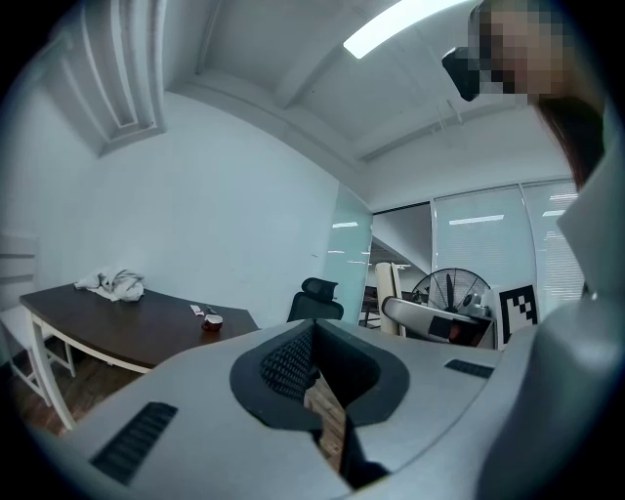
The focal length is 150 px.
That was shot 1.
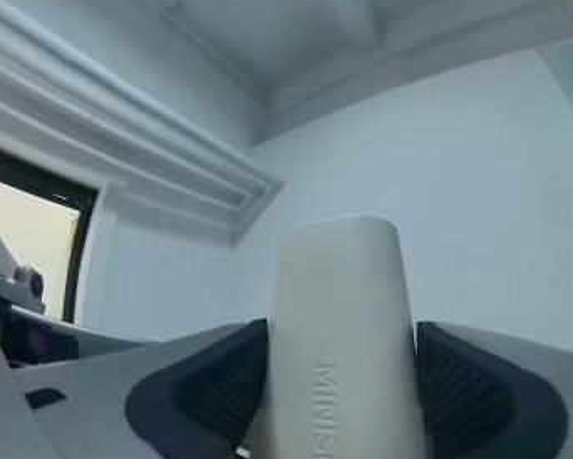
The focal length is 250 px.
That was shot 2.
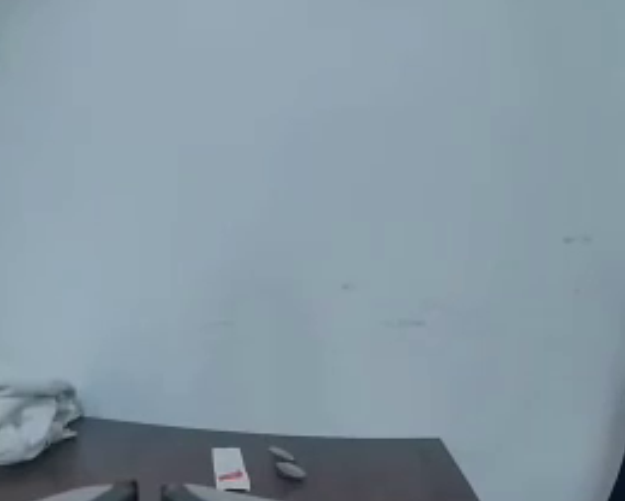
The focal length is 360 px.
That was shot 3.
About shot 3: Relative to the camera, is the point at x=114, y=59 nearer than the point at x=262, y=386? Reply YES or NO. NO
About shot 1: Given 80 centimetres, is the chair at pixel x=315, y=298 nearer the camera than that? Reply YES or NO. NO
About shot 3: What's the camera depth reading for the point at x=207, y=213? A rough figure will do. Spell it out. ninety-two centimetres
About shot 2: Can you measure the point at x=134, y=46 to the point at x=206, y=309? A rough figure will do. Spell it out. two hundred thirty-two centimetres
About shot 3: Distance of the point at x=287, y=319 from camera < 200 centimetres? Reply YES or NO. YES
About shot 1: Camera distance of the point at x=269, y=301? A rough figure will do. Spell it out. one hundred forty-six centimetres
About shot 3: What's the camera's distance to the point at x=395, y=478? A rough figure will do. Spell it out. sixty-four centimetres
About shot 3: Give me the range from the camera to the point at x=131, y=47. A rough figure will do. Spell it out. one hundred one centimetres
